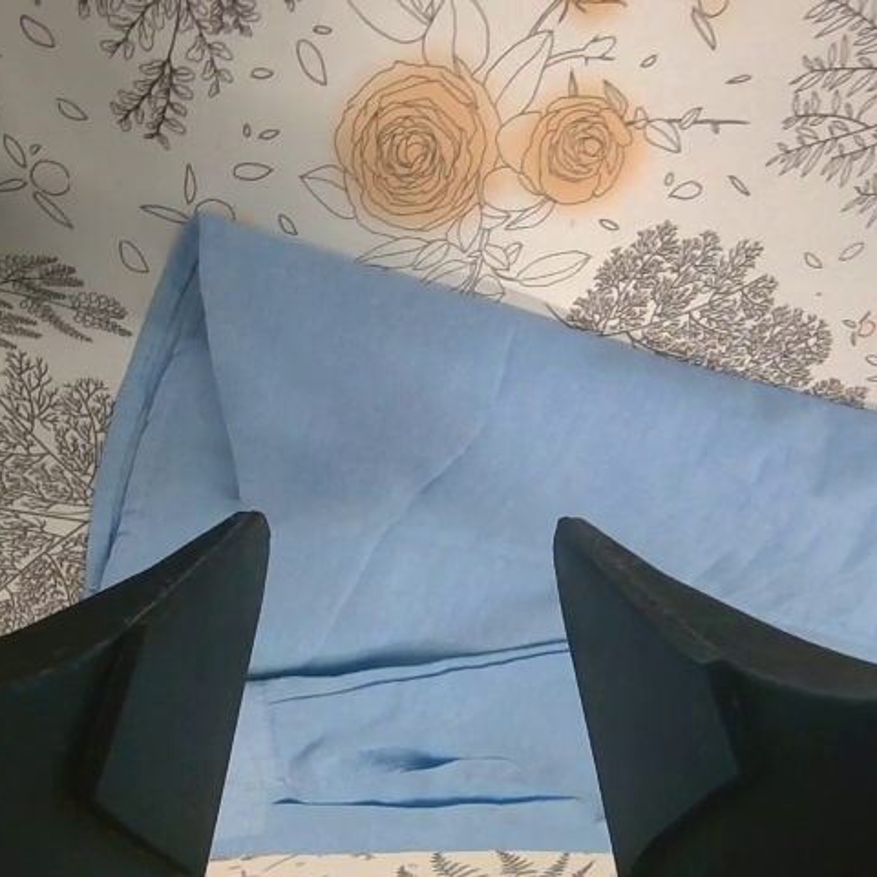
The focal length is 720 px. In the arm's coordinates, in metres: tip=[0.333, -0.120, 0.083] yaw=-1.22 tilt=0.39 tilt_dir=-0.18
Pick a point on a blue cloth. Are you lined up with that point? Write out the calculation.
Blue cloth: at (412, 428)
Going straight down, the gripper lands at: (368, 403)
Gap right in the picture: about 0.013 m
Gap up in the picture: about -0.009 m
Picture right, in the arm's axes = (cos(yaw), sin(yaw)) = (cos(-1.22), sin(-1.22)) = (0.344, -0.939)
Picture up, in the arm's axes = (-sin(yaw), cos(yaw)) = (0.939, 0.344)
Move = gap right * picture right + gap up * picture up = 0.013 * (0.344, -0.939) + (-0.009) * (0.939, 0.344) = (-0.004, -0.015) m
Target = tip + move = (0.333, -0.120) + (-0.004, -0.015) = (0.329, -0.135) m
Length of the move = sqrt((-0.004)^2 + (-0.015)^2) = 0.016 m
Lined up (within 0.02 m)? 0.016 < 0.02, so yes
